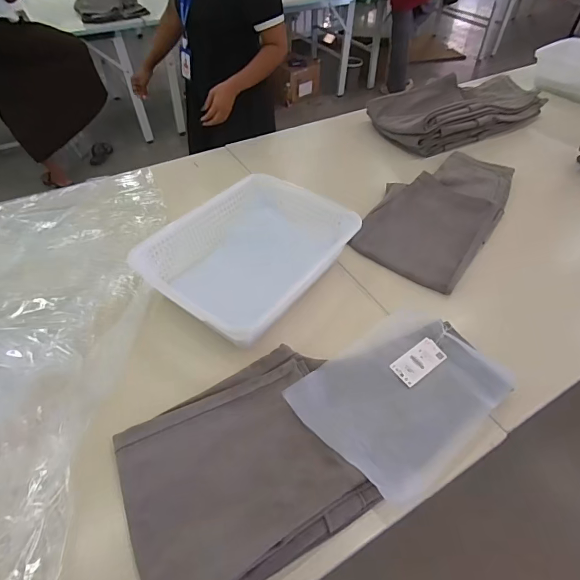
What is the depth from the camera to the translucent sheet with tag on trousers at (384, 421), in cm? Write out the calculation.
Edge pixels: (454, 333), (340, 456)
Real size across the view ≈ 31.0 cm
Size in the image = √((454 − 340)² + (456 − 333)²) = 168 px
Focal length ≈ 400 px
Depth = focal length × real size ÷ size in the image = 400 × 31.0 ÷ 168 = 73.8 cm
